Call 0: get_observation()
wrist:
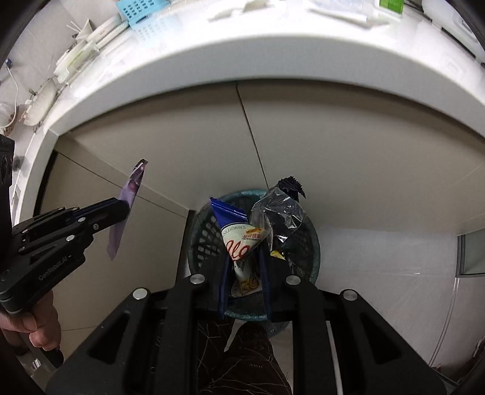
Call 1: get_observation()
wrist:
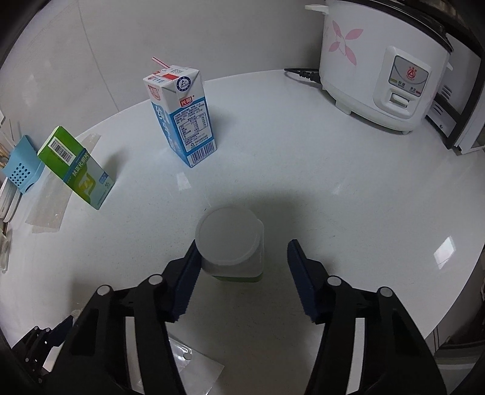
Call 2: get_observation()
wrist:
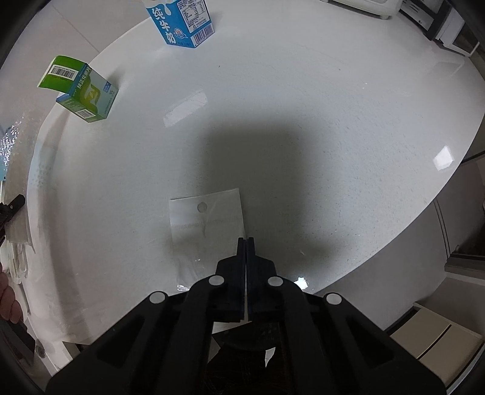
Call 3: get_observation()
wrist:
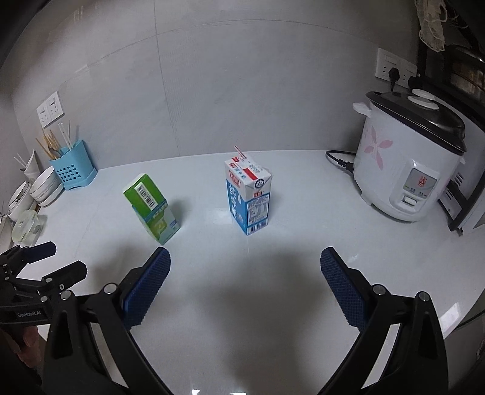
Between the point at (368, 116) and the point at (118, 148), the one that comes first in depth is the point at (368, 116).
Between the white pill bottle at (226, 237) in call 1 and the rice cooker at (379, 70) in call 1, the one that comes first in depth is the white pill bottle.
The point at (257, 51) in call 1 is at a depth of 12.4 in.
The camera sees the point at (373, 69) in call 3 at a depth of 11.9 in.
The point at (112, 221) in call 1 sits 7.2 in from the camera.
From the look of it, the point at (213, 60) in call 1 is 12.3 in from the camera.
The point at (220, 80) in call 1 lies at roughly 13.6 in from the camera.
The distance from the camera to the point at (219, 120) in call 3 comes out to 16.5 in.
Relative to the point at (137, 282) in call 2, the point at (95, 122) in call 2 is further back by 1.4 in.
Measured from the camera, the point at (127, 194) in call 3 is 8.6 in away.
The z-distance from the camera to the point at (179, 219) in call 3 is 12.9 in.
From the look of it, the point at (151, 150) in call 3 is 18.1 in from the camera.
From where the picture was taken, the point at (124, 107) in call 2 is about 6.8 in away.
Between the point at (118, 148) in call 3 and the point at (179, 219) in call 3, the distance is 13.2 in.
